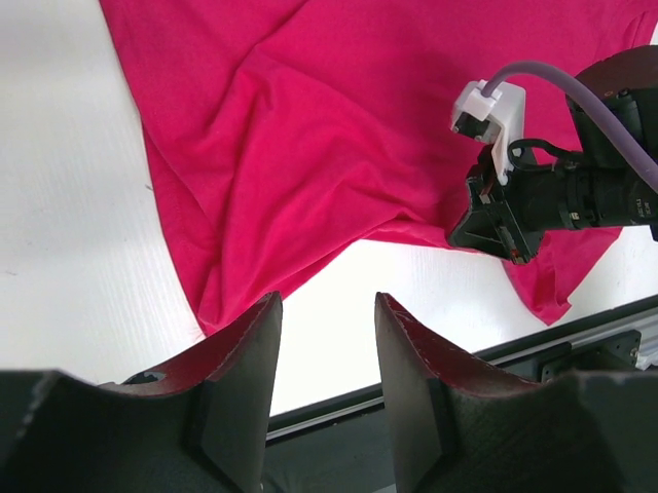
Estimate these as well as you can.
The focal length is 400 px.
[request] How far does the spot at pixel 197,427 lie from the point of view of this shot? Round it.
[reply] The spot at pixel 197,427 sits about 6 cm away.
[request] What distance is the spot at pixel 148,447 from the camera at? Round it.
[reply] Approximately 5 cm.
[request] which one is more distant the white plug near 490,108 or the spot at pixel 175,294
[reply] The spot at pixel 175,294.
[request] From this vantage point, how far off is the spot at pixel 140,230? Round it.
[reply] Roughly 35 cm from the viewpoint.
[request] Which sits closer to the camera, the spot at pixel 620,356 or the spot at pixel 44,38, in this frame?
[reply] It's the spot at pixel 44,38.
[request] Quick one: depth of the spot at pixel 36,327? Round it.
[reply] It's about 35 cm away.
